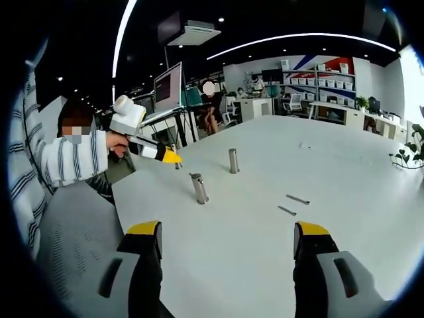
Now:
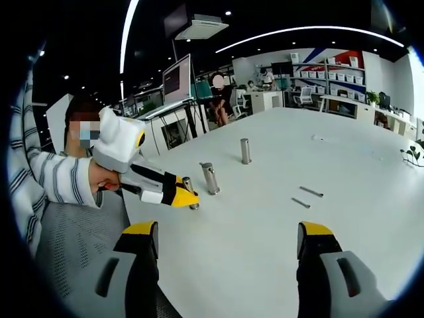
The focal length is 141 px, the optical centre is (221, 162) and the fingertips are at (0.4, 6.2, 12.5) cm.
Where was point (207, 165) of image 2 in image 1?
[196, 176]
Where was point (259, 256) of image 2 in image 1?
[249, 262]
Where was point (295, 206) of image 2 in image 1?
[282, 214]
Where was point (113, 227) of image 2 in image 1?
[108, 235]
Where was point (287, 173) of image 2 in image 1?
[274, 182]
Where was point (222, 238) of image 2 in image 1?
[212, 245]
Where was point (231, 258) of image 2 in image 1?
[222, 264]
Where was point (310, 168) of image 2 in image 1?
[297, 176]
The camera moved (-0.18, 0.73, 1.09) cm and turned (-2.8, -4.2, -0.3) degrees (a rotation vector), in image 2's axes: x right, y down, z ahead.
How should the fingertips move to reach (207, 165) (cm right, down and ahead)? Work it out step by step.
Same point in image 1: (196, 176)
Lens distortion: small
With the camera's turn undone = (196, 176) rotated by (2.8, 4.2, 0.3) degrees = (207, 169)
Disparity in y = 169 - 165 = 4 px, too small to triangulate
Estimated depth: about 25.6 cm
Right of the camera = (x - centre x) * depth / focal length = (207 - 221) * 25.6 / 141 = -2.5 cm
Down from the camera = (y - centre y) * depth / focal length = (165 - 162) * 25.6 / 141 = 0.5 cm
From the fingertips = (right, down, depth) - fingertips = (-2.5, 0.5, 25.6) - (0.4, 6.2, 12.5) = (-2.9, -5.7, 13.1) cm
Is that point where the fingertips would close? no
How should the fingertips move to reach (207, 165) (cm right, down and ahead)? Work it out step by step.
Same point in image 1: (196, 176)
Lens distortion: small
With the camera's turn undone = (196, 176) rotated by (2.8, 4.2, 0.3) degrees = (207, 169)
Disparity in y = 169 - 165 = 4 px, too small to triangulate
Estimated depth: about 25.6 cm
Right of the camera: about -2.4 cm
Down from the camera: about 0.6 cm
From the fingertips = (right, down, depth) - fingertips = (-2.4, 0.6, 25.6) - (0.4, 6.2, 12.5) = (-2.8, -5.6, 13.1) cm
Is that point where the fingertips would close? no
